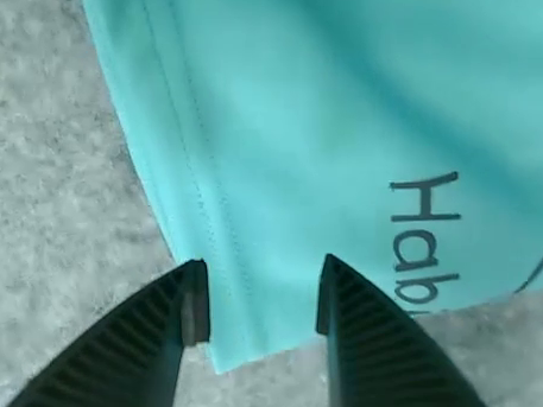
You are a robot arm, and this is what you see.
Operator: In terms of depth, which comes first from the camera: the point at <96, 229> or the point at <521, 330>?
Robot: The point at <96, 229>.
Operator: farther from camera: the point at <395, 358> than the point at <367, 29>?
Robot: Nope
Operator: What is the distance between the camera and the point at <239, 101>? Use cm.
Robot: Its depth is about 13.4 cm.
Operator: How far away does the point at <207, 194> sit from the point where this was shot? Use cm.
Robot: Roughly 14.1 cm from the viewpoint.
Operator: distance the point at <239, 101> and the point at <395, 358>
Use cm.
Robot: The distance is about 7.1 cm.
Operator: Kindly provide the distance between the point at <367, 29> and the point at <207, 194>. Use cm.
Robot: About 5.7 cm apart.
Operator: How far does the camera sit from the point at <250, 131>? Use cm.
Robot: It's 13.5 cm away.
